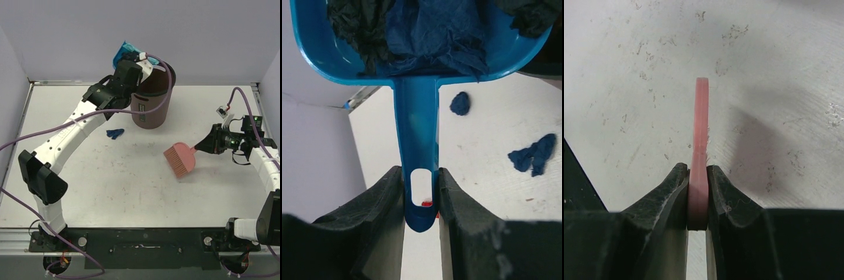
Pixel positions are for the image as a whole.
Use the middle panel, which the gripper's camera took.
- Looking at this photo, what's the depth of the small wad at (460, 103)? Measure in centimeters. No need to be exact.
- 47 centimeters
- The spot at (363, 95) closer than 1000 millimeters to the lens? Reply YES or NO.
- YES
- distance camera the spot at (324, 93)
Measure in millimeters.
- 665 millimeters
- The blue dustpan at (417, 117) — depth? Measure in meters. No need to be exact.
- 0.12 meters
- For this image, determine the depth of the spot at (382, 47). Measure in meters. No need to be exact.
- 0.12 meters
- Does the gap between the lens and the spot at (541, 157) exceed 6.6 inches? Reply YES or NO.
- YES
